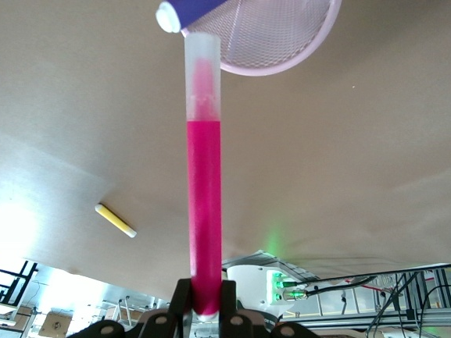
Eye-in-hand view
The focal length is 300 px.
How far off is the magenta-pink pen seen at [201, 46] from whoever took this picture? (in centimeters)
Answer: 12
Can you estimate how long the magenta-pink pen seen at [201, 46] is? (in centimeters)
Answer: 13
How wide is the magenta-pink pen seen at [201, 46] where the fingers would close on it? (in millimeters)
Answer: 14
